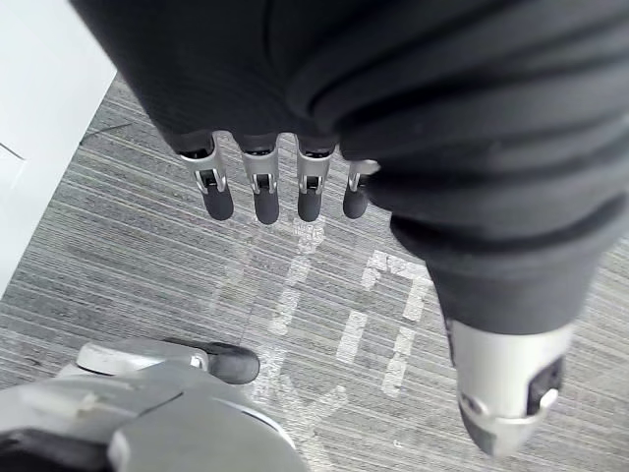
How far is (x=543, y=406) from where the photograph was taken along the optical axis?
7.0 cm

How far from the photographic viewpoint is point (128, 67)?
68 mm

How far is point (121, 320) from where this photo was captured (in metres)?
0.516

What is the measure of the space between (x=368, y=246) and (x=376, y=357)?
214mm

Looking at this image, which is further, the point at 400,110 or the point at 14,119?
the point at 14,119

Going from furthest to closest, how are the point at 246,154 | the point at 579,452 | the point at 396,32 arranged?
the point at 579,452 → the point at 246,154 → the point at 396,32

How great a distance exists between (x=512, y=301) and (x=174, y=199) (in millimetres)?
590

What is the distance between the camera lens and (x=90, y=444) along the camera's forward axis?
11.8 centimetres

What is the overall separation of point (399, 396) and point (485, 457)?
8.22 inches

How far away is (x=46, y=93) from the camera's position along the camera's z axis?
50.3 centimetres

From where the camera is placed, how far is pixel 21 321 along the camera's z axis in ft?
1.610

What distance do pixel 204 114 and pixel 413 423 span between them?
0.641 m

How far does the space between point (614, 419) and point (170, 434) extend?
90.5 centimetres

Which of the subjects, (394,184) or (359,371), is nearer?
(394,184)

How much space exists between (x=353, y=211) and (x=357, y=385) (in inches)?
18.69

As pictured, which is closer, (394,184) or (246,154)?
(394,184)

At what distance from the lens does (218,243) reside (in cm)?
55.5

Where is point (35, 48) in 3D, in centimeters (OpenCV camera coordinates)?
(-44.2, -30.0, 44.9)

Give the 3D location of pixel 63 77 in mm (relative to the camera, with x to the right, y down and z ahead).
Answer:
(-454, -291, 518)

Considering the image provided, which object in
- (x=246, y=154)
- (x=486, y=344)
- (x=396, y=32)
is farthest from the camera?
(x=246, y=154)

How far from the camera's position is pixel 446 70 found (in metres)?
0.045

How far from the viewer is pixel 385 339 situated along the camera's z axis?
575 mm

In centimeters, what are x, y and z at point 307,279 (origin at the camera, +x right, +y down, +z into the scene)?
(-3.0, 6.9, 57.3)
